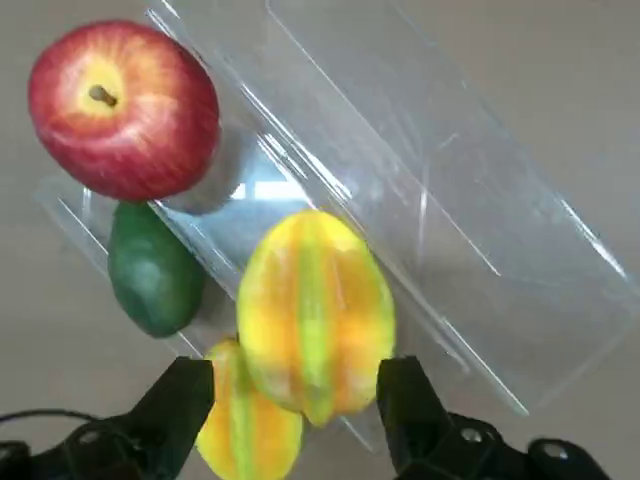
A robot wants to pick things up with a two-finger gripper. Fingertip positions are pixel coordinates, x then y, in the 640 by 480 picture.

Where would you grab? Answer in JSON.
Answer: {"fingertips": [[104, 206], [184, 35]]}

